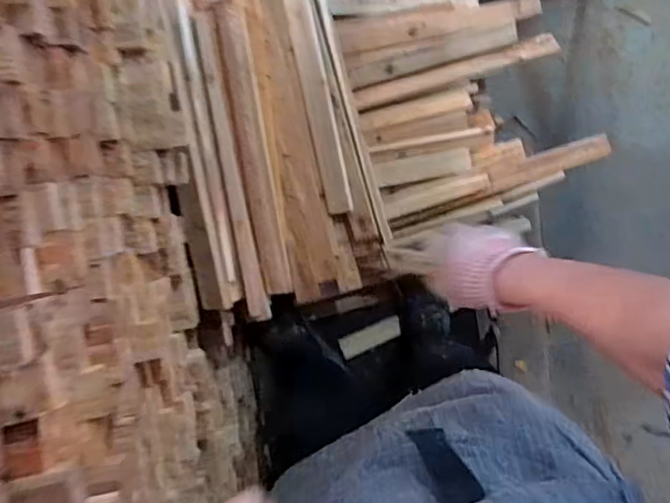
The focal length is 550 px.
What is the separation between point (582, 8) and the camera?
1.982m

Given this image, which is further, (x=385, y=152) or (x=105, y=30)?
(x=385, y=152)

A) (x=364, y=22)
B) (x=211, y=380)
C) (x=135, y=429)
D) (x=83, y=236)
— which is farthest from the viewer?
(x=211, y=380)

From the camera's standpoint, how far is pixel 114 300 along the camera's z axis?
60.8 cm

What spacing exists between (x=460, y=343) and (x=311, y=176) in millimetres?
530

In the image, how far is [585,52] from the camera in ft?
6.484

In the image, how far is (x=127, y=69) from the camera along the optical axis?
2.274 feet

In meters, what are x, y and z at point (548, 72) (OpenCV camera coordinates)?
(0.873, -0.731, 2.065)

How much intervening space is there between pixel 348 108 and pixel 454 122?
22.5 centimetres

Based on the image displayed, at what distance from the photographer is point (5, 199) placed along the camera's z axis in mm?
454

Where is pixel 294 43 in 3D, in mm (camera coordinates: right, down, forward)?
(-69, -375, 964)

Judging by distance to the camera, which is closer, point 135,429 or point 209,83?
point 135,429

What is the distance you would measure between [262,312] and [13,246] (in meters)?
0.568

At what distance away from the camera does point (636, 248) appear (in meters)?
2.235

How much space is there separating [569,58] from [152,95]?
6.052 ft

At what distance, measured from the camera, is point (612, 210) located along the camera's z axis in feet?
7.141

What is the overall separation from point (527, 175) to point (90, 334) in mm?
844

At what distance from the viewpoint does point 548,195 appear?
7.068 ft

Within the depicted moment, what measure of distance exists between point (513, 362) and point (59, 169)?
1503 mm

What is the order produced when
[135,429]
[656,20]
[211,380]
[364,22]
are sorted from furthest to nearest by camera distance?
[656,20] → [211,380] → [364,22] → [135,429]

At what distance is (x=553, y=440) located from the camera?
51.8 cm

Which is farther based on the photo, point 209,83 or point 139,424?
point 209,83

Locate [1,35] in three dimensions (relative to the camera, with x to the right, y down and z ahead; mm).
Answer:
(-250, -167, 441)
